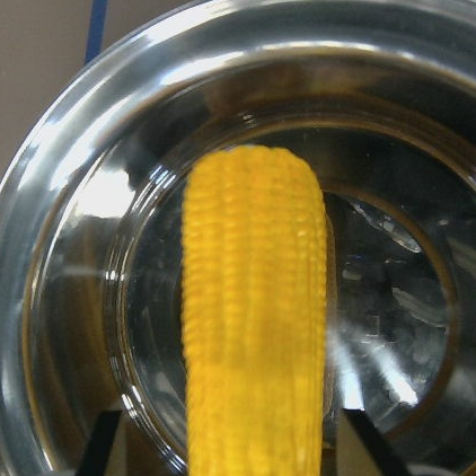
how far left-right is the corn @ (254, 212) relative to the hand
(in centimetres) 1.1 cm right
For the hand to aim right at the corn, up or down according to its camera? up
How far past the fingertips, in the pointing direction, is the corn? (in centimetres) 3.0 cm
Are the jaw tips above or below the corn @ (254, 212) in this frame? below
